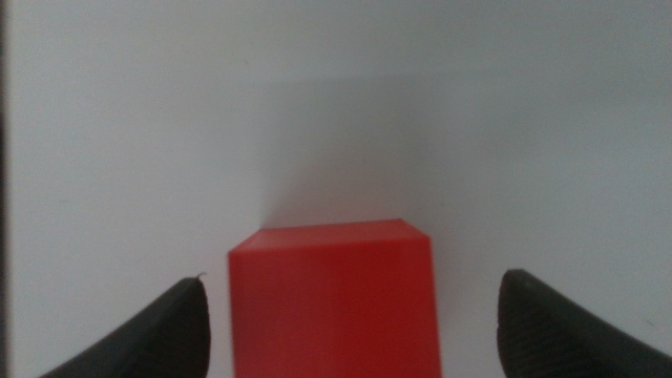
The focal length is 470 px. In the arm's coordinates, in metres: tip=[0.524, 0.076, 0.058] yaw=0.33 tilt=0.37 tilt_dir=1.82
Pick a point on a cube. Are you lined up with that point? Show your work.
Cube: pixel (331, 305)
Going straight down, the gripper lands at: (355, 302)
Offset right in the image ≈ -0.007 m
Offset up in the image ≈ -0.001 m
Image right, in the arm's axes = (cos(yaw), sin(yaw)) = (cos(0.33), sin(0.33)) = (0.946, 0.324)
Image up, in the arm's axes = (-sin(yaw), cos(yaw)) = (-0.324, 0.946)
Move = offset right * image right + offset up * image up = -0.007 * (0.946, 0.324) + (-0.001) * (-0.324, 0.946) = (-0.006, -0.003) m
Target = tip + move = (0.524, 0.076) + (-0.006, -0.003) = (0.518, 0.073) m
Length of the move = sqrt((-0.006)^2 + (-0.003)^2) = 0.007 m
Lined up (within 0.02 m)? 0.007 < 0.02, so yes
